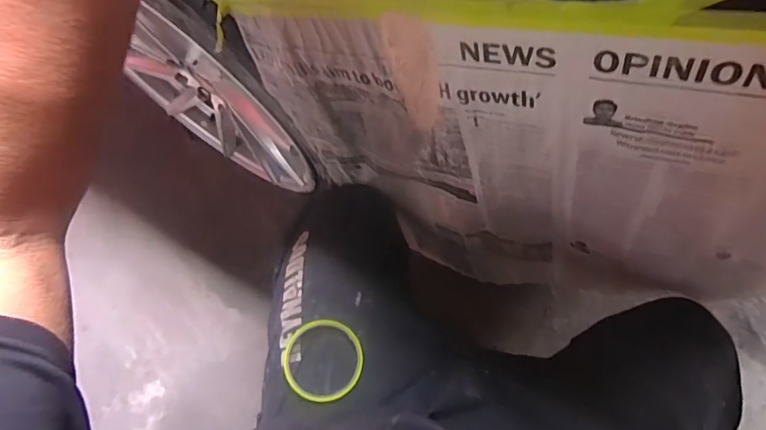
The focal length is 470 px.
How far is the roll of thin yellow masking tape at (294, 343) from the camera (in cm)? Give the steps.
Endpoints: (323, 318), (323, 403)
True span ≈ 9.6 cm
Span in the image = 403 - 318 = 85 px
Distance = focal length · true span / span in the image = 470 · 9.6 / 85 = 53.1 cm
